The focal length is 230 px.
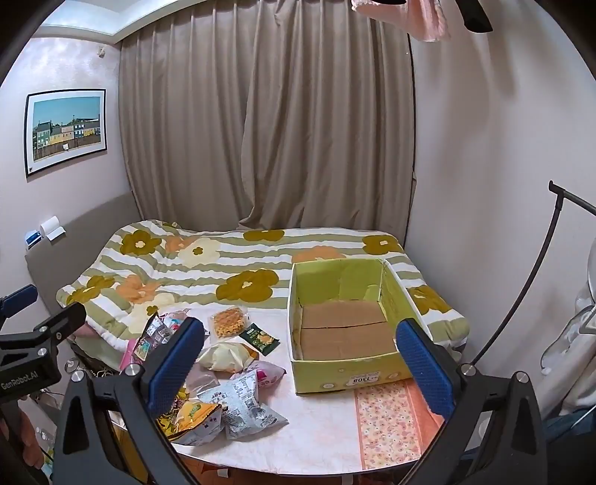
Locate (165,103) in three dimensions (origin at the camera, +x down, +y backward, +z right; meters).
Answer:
(-1.139, -1.221, -0.986)

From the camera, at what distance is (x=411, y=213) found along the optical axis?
1396mm

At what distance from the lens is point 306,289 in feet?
1.894

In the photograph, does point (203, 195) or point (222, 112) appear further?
point (203, 195)

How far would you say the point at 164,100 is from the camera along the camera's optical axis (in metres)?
1.206

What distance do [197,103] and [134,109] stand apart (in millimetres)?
591

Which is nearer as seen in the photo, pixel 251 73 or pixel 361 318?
pixel 361 318

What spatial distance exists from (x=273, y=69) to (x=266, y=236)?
1.121m

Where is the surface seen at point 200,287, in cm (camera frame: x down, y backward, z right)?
(14.8, -95.8, -43.5)

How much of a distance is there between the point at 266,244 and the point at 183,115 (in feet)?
3.766

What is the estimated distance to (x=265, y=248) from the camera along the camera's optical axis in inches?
49.72

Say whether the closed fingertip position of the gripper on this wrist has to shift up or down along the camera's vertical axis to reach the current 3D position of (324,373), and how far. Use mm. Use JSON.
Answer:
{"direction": "down", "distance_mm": 150}

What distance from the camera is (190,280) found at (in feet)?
3.313

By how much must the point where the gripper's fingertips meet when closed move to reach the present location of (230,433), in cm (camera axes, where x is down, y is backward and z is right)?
(25.6, -15.0, -11.0)

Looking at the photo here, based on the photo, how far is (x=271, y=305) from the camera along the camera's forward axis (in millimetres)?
855

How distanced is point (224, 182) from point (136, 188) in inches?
30.40

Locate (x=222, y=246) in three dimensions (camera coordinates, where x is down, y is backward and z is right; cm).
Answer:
(-5.2, -128.5, -43.6)

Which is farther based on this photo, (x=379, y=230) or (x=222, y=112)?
(x=379, y=230)

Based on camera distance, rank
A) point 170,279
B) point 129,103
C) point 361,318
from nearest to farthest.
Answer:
point 361,318
point 170,279
point 129,103

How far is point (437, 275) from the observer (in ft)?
3.541

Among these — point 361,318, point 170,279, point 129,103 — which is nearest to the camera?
point 361,318

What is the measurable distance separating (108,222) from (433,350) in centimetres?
172.0

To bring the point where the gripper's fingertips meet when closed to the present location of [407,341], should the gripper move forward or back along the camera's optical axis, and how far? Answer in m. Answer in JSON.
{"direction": "back", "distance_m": 0.021}

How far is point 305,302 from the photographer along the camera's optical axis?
23.04 inches

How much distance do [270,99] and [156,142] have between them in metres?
0.918

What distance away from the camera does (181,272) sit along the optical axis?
107.3cm

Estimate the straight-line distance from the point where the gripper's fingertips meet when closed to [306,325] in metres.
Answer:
0.418
